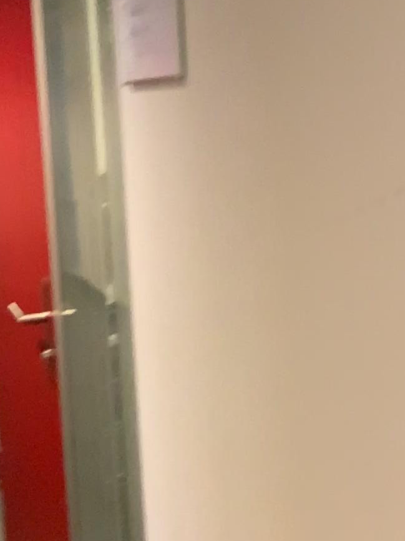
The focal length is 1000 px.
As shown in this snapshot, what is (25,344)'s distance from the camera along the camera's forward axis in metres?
2.24

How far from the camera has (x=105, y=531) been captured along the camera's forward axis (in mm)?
1936

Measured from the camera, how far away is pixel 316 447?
2.99 ft

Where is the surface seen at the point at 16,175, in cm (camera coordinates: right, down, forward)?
(-41, -21, 217)

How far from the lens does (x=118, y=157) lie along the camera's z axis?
5.57 feet

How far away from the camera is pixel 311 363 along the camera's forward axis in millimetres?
897

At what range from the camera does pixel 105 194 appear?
1.82m

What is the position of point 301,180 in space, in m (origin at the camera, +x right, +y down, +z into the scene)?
(0.08, -0.08, 0.87)

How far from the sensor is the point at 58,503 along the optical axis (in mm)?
2107

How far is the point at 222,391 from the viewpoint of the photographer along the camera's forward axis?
3.66 feet

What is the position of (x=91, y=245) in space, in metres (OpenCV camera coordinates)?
(-0.21, -0.04, 1.84)

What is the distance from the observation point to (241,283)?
1.03 m
